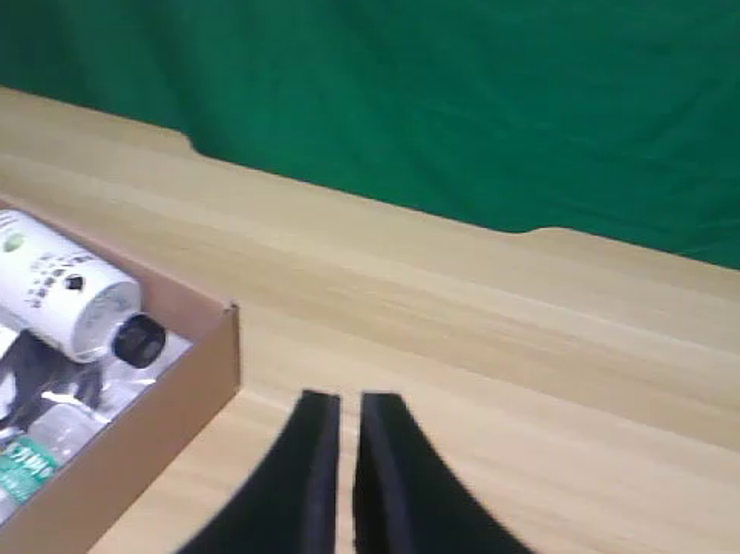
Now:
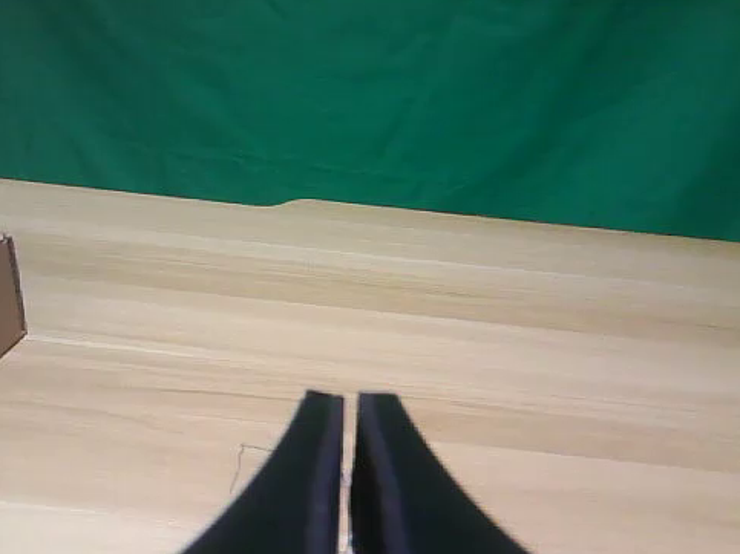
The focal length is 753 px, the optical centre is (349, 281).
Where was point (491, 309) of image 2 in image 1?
out of view
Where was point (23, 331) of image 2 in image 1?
[238, 387]
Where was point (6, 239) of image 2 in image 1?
[232, 307]
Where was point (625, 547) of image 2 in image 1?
out of view
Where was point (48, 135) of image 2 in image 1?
[293, 76]
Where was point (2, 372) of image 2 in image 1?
[214, 438]
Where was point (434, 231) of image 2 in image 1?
[716, 298]
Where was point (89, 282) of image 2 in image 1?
[310, 323]
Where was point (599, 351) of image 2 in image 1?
out of view
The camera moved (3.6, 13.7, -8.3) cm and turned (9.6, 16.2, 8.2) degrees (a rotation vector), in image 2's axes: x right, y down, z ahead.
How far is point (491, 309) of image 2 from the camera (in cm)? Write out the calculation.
In image 1: out of view, so can't triangulate
Estimated depth ≈ 61.6 cm
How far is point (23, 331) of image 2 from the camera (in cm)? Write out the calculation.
In image 1: (238, 387)
Lens distortion: small
Corrected for the turn = (238, 387) rotated by (-9.6, -16.2, -8.2) degrees = (24, 569)
Parallax in y = 569 - 331 = 238 px
Pixels from centre = 569 - 281 = 288 px
Depth = (focal length * move down - pixels from centre * move ahead) / parallax = (753 * 13.7 - 288 * (-8.3)) / 238 = (10316.1 - (-2390.4)) / 238 = 12706.5 / 238 = 53.4 cm
